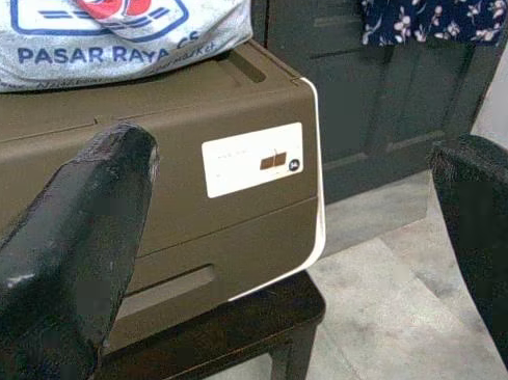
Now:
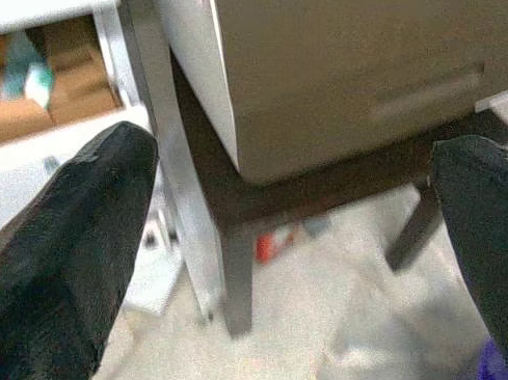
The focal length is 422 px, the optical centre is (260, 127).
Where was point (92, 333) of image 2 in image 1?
on the gripper
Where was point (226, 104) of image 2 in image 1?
out of view
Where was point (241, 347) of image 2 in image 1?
out of view
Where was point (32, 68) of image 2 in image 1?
out of view
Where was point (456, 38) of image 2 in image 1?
[157, 241]
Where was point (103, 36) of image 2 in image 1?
out of view
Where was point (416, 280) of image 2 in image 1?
out of view
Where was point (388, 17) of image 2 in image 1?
hidden
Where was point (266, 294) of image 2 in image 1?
out of view
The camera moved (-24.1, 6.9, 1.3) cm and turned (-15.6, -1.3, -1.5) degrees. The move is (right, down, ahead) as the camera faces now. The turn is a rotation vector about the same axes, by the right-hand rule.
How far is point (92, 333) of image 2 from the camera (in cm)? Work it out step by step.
Same point in image 1: it moves with the camera, so can't triangulate
Depth ≈ 6.9 cm
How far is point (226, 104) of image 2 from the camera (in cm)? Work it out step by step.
Same point in image 1: out of view, so can't triangulate
Depth ≈ 31.1 cm
